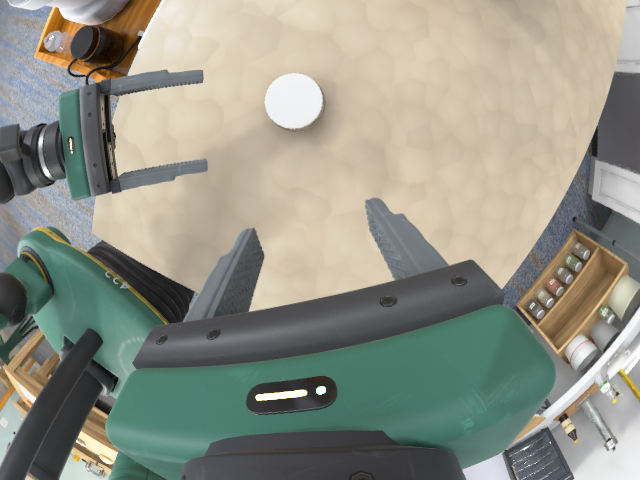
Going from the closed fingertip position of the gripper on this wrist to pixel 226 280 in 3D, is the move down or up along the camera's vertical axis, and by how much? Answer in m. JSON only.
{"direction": "down", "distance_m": 0.027}

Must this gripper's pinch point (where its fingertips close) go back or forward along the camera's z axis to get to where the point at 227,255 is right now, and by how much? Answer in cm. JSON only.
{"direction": "back", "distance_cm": 3.8}

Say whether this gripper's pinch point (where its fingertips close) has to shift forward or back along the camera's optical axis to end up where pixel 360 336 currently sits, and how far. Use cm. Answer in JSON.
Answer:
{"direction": "back", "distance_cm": 12.6}

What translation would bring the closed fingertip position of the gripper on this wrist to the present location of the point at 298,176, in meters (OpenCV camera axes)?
(-0.023, -0.076, 0.160)

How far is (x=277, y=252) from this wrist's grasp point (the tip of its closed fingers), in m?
0.215

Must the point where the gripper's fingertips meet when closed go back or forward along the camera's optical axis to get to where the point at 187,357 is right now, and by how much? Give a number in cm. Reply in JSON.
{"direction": "back", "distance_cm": 12.2}

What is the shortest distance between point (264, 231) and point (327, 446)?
35.5 centimetres

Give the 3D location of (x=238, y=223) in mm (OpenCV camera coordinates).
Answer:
(-116, -23, 370)

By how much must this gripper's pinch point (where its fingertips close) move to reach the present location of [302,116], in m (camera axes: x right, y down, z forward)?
(-0.011, -0.104, 0.040)

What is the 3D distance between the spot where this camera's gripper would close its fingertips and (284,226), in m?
0.194

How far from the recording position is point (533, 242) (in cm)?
40.0

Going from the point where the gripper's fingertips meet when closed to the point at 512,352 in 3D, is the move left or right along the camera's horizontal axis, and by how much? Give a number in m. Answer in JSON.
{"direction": "right", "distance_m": 0.043}

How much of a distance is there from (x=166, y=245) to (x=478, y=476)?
1279mm

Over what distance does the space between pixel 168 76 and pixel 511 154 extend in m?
0.467

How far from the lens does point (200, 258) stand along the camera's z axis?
39.1cm

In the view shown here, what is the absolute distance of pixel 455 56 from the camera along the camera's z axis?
10.83 inches

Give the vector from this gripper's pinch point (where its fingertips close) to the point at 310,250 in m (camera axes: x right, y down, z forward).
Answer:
(-0.009, 0.023, 0.205)

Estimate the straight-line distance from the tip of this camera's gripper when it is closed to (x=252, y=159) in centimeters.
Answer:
19.5

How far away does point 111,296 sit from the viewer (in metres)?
0.375

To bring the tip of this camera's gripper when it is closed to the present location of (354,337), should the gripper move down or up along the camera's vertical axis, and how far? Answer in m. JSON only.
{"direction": "down", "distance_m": 0.030}
